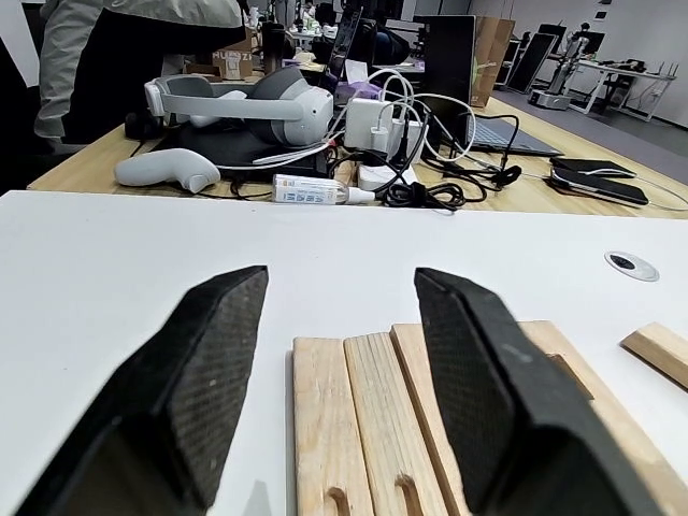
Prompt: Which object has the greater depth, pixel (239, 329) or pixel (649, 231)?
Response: Pixel (649, 231)

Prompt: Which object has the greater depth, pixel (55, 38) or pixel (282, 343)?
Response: Pixel (55, 38)

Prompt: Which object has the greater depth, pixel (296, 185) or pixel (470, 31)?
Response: Pixel (470, 31)

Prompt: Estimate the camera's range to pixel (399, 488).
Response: 16.4 cm

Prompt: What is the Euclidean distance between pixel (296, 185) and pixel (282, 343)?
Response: 23.2 cm

